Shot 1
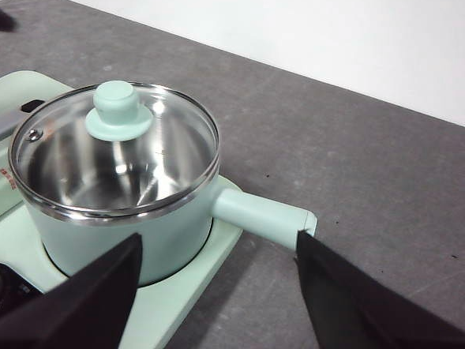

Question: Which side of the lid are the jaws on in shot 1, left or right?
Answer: right

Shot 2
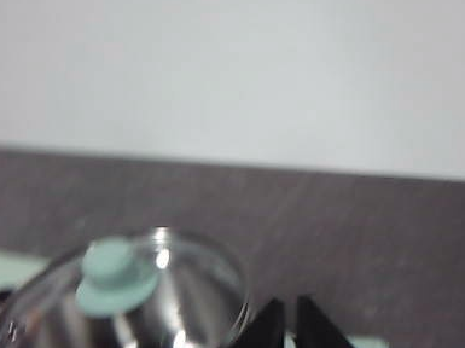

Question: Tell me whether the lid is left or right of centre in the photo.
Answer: left

